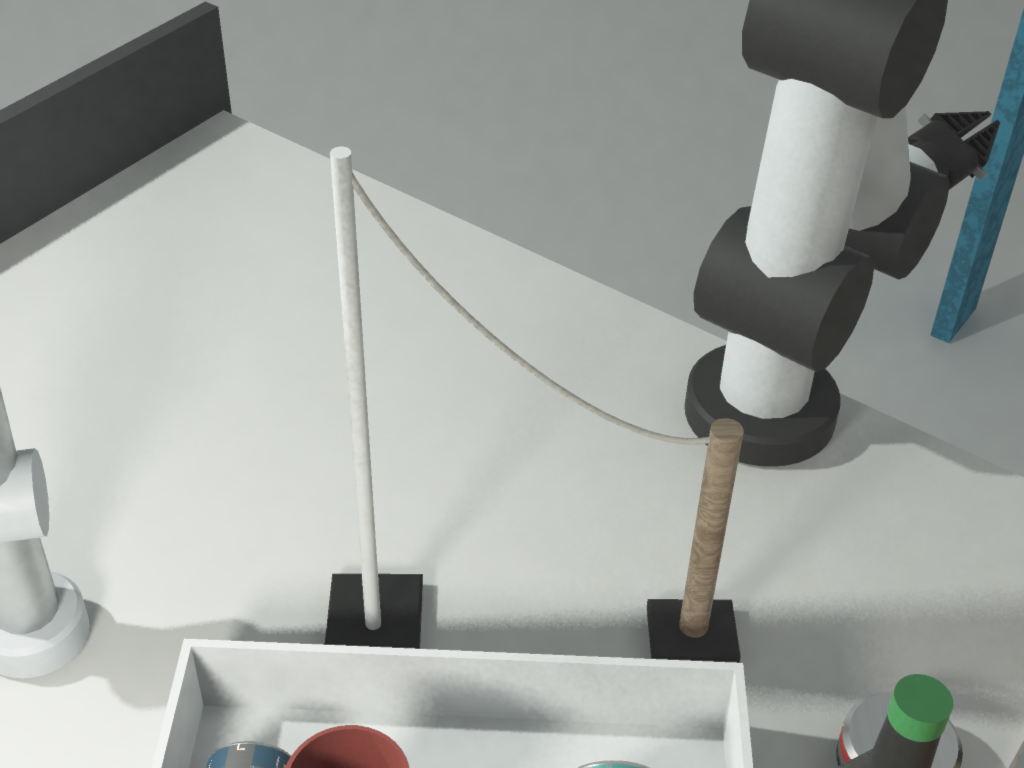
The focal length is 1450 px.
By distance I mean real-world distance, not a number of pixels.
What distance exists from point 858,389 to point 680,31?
1.30 metres

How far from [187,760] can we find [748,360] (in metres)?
0.56

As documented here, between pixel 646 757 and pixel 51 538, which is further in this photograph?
pixel 51 538

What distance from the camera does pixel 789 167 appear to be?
3.680 ft

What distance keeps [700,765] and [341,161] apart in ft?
1.70

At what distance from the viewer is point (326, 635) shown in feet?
3.68

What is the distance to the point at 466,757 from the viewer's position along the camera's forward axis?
1056 mm

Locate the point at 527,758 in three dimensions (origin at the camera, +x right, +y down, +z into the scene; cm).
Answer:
(1.1, 27.2, 105.7)

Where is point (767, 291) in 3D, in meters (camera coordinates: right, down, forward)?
(0.208, -0.075, 1.183)

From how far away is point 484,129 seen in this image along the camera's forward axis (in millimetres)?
3209

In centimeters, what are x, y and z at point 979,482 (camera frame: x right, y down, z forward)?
(41.1, 8.7, 127.5)

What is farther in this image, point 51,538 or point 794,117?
point 51,538

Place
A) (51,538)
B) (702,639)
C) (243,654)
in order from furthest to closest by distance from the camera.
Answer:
1. (51,538)
2. (702,639)
3. (243,654)

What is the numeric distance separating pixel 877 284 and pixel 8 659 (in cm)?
210.1

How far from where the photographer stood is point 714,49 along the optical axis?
3.49 m

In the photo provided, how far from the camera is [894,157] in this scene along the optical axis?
48.23 inches

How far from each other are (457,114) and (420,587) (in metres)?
2.23

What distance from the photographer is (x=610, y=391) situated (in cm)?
135.2

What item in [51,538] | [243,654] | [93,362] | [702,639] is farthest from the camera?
[93,362]

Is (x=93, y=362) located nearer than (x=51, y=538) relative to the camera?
No

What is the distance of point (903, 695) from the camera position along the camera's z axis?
74.5 cm

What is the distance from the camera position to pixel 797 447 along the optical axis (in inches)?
49.91

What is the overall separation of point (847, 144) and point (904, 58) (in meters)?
0.08
